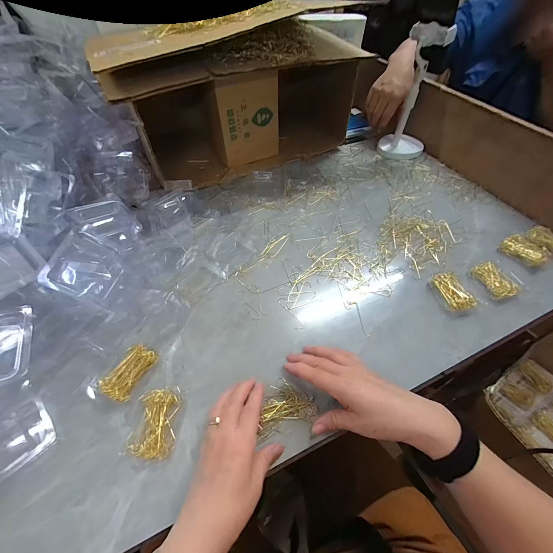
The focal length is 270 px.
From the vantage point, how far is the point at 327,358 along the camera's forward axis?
0.351 meters

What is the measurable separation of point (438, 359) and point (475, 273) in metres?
0.192

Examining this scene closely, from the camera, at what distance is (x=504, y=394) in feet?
2.012

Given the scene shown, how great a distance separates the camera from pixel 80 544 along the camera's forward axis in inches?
10.70

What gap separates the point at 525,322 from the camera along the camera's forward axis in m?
0.442

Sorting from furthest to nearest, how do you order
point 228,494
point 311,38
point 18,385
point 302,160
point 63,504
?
point 302,160
point 311,38
point 18,385
point 63,504
point 228,494

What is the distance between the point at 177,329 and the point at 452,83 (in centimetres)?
129.8

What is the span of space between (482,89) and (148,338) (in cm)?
132.5

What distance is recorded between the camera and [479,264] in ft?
1.611

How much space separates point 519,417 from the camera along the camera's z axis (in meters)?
0.578

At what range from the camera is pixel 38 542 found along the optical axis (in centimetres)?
27.3

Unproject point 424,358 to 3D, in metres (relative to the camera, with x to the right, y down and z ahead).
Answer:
(0.213, 0.118, 0.394)

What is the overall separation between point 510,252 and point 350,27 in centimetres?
77.4

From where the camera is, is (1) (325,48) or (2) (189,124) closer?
(1) (325,48)

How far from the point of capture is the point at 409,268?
0.502 meters

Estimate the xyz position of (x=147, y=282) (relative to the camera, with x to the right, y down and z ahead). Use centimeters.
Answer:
(-21.8, 1.0, 46.2)

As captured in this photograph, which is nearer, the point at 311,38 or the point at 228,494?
the point at 228,494

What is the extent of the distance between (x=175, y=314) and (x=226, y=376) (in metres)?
0.136

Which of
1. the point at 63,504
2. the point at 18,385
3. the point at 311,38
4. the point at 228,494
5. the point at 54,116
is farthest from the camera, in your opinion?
the point at 311,38

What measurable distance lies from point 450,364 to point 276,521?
2.662 ft

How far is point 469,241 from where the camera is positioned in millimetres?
554

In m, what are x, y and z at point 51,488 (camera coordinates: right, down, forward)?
(-0.250, 0.236, 0.303)
